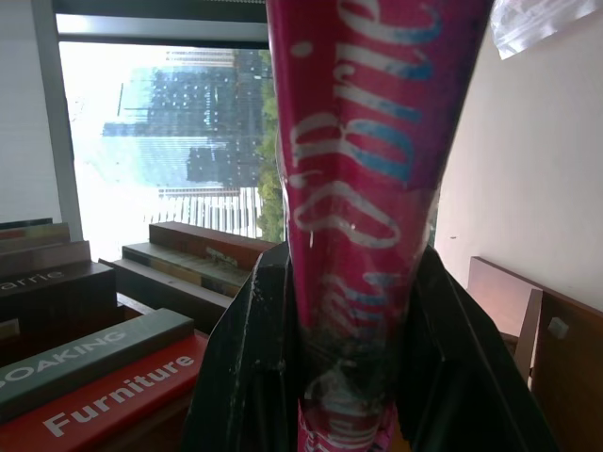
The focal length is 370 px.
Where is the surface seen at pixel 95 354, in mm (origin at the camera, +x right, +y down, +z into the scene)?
(-108, 67, 194)

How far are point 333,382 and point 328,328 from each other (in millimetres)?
11

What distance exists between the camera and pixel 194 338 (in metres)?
0.226

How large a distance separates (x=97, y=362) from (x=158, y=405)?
0.043m

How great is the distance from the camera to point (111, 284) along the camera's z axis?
0.915 feet

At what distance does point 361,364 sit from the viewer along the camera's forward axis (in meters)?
0.063

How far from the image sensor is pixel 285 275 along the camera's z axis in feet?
0.223

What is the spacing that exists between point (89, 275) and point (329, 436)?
252mm

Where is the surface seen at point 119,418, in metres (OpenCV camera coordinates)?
(-0.079, 0.084, 0.162)

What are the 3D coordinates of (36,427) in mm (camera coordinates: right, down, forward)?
(-112, 86, 157)

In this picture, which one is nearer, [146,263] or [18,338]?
[18,338]

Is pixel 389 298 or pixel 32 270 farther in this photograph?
pixel 32 270

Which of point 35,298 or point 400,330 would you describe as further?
point 35,298

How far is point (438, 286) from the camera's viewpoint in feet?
0.212

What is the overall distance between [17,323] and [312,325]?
0.251 meters

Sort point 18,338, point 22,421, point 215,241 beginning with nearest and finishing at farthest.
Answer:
point 22,421
point 18,338
point 215,241

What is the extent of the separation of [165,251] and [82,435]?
250 millimetres

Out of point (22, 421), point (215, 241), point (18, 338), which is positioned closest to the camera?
point (22, 421)

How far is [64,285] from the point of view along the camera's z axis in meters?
0.253

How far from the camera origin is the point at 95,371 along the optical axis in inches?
7.40

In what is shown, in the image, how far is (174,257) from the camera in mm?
367

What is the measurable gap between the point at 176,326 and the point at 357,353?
0.613 ft

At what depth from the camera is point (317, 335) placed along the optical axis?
0.205 ft
